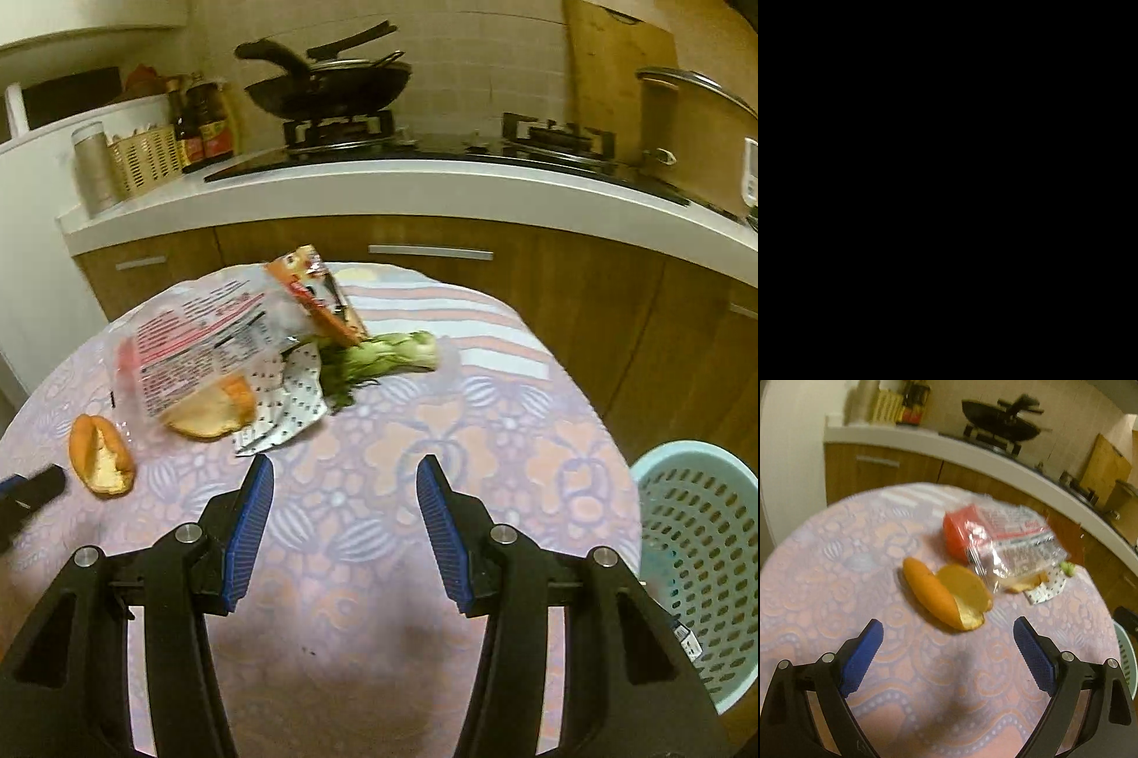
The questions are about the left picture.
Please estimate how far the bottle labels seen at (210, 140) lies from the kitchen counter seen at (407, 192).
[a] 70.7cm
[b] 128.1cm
a
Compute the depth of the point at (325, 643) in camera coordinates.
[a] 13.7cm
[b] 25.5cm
a
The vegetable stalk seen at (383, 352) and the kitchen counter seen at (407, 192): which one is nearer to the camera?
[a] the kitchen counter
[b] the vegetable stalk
b
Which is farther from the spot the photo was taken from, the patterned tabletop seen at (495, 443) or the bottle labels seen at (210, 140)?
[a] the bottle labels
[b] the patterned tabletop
a
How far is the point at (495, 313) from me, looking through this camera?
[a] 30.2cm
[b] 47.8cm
a
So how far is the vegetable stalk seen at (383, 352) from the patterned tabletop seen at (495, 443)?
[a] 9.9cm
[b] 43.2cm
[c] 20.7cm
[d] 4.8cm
a
